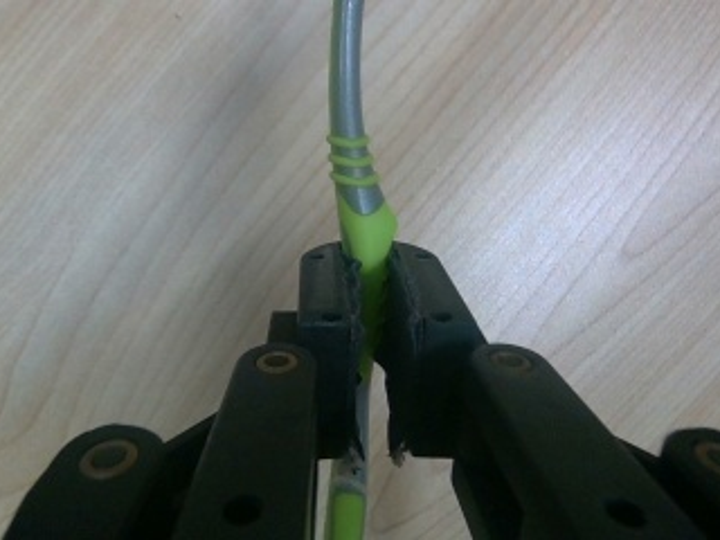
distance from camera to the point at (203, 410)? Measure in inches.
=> around 6.0 in
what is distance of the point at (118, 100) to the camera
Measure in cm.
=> around 14.8 cm
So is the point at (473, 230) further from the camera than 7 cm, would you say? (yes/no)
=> yes
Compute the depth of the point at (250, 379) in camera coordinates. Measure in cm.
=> around 6.9 cm
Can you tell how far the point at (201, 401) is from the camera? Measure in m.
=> around 0.153 m
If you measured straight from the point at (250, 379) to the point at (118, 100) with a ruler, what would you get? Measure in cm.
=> around 12.2 cm
